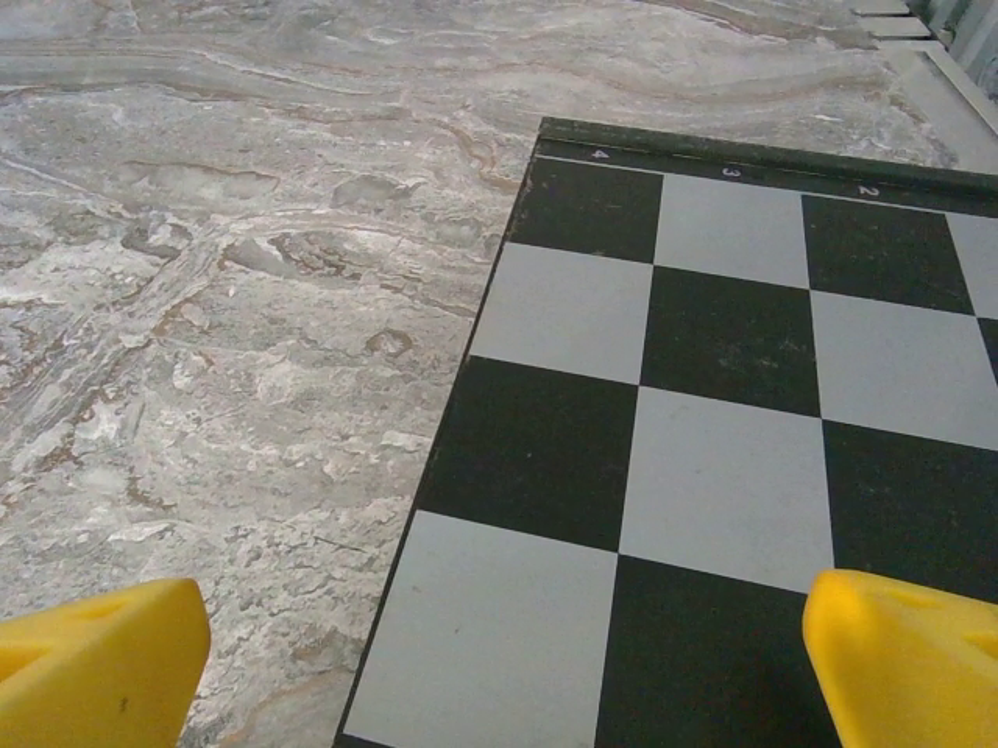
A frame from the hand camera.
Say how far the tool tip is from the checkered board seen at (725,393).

Something like 0.072 m.

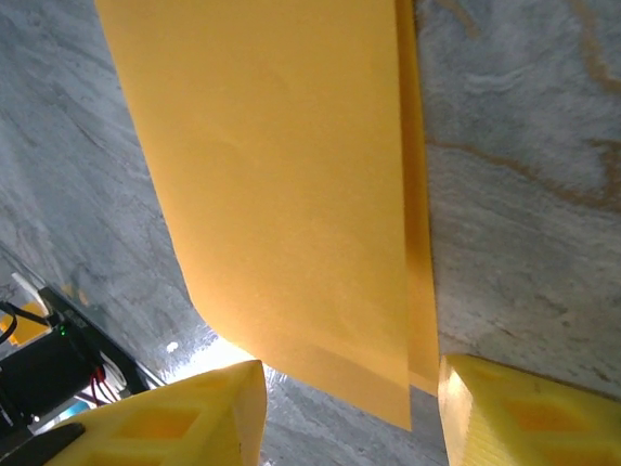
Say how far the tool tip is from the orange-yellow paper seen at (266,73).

Something like 0.068 m.

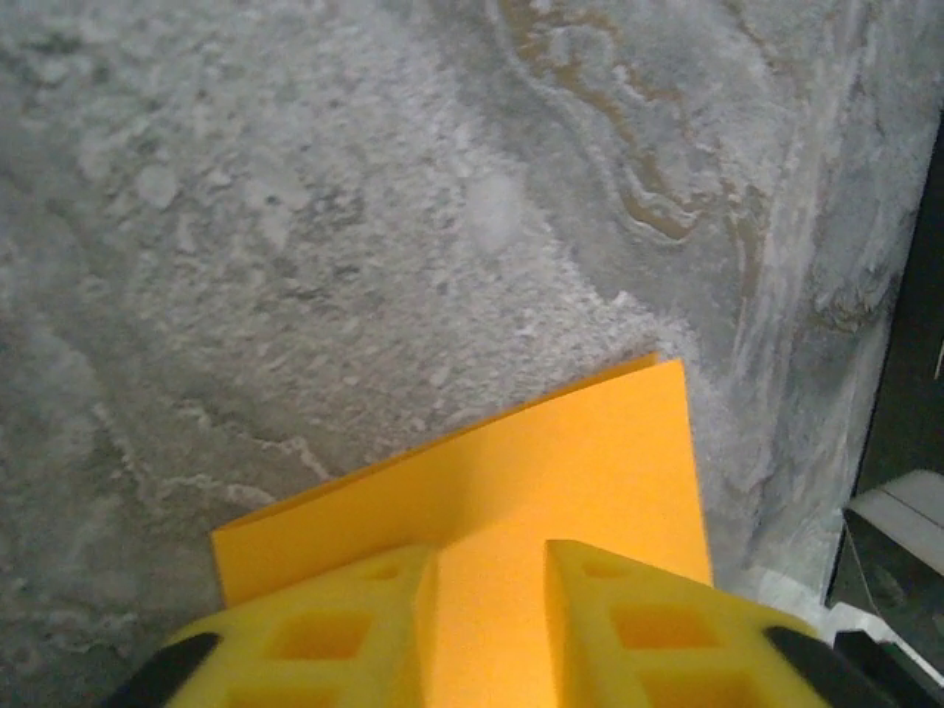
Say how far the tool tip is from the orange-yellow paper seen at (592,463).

Something like 0.036 m.

